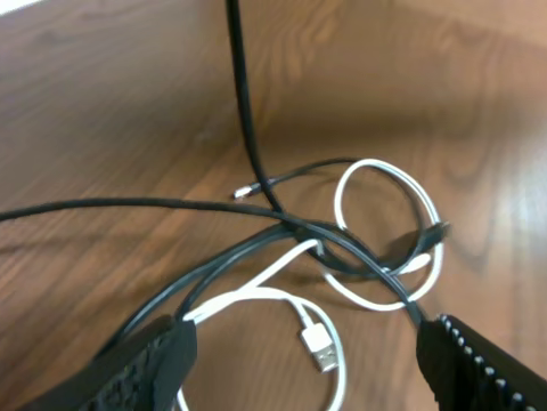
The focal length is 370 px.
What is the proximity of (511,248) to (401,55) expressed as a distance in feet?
1.15

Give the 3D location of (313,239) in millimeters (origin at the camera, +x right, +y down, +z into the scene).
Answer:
(30, 25, 269)

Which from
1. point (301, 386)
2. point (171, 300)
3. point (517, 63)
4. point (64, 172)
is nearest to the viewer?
point (301, 386)

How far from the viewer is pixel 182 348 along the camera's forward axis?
0.340 ft

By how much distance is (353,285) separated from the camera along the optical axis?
260mm

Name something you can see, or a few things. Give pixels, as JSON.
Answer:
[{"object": "white cable", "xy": [408, 179]}]

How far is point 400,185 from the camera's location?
338mm

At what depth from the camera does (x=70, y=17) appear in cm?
48.6

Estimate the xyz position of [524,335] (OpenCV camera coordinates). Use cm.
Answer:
(17.9, 9.2, 24.5)

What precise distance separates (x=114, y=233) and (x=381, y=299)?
0.634ft

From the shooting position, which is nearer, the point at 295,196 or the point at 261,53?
the point at 295,196

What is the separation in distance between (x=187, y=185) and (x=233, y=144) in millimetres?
66

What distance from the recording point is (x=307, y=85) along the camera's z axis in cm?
44.1

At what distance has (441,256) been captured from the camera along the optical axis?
285mm

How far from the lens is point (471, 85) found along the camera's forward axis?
496 mm

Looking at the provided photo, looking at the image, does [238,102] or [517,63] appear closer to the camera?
[238,102]

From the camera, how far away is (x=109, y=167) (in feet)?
1.03

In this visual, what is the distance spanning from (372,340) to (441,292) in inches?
2.78
